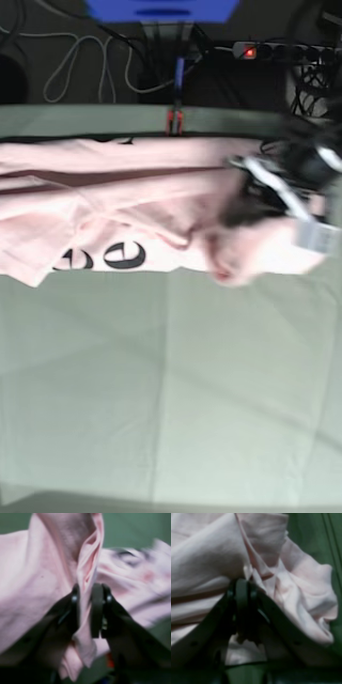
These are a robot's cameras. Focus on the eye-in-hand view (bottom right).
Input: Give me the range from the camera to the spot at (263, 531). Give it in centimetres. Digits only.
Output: 10.8
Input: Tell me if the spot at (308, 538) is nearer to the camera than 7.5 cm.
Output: No.
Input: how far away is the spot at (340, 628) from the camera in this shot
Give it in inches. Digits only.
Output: 4.3
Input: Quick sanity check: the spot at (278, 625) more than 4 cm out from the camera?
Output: Yes.
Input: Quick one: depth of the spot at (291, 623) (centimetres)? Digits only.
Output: 7.2
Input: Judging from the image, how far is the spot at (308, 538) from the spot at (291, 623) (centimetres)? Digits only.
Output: 9.8
